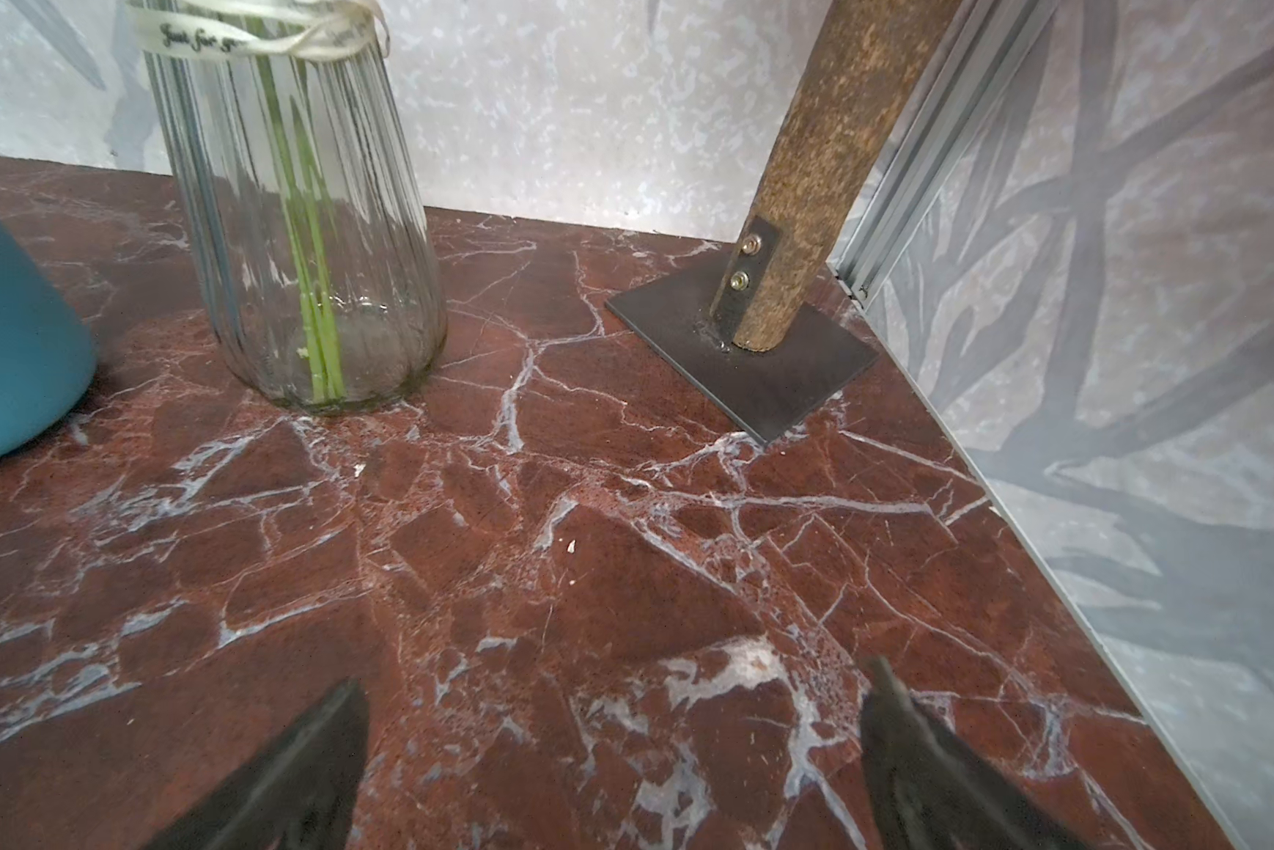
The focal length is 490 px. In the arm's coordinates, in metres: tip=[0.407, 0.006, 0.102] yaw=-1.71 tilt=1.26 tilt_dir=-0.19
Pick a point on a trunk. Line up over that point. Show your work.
Trunk: pixel (822, 165)
Where the gripper would land: (567, 806)
Offset right in the picture ≈ 0.102 m
Offset up in the picture ≈ 0.232 m
Picture right, in the arm's axes = (cos(yaw), sin(yaw)) = (cos(-1.71), sin(-1.71)) = (-0.139, -0.990)
Picture up, in the arm's axes = (-sin(yaw), cos(yaw)) = (0.990, -0.139)
Move = offset right × picture right + offset up × picture up = 0.102 × (-0.139, -0.990) + 0.232 × (0.990, -0.139) = (0.216, -0.133) m
Target = tip + move = (0.407, 0.006) + (0.216, -0.133) = (0.623, -0.127) m
Distance to move = √(0.216² + (-0.133)²) = 0.254 m
Lined up before the move (within 0.02 m)? 0.254 ≥ 0.02, so no
